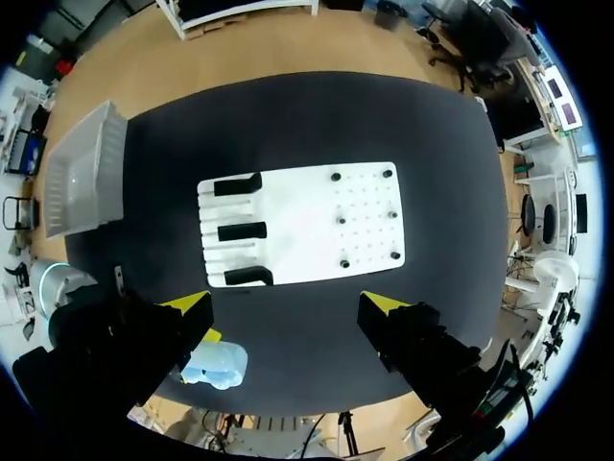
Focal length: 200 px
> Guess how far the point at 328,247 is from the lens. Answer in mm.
276 mm.
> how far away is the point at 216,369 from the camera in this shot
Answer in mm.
90 mm.
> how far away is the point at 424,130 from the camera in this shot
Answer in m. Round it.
0.28 m.
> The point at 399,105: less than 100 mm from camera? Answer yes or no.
No.
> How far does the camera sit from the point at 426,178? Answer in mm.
279 mm.
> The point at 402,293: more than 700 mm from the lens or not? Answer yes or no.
No.
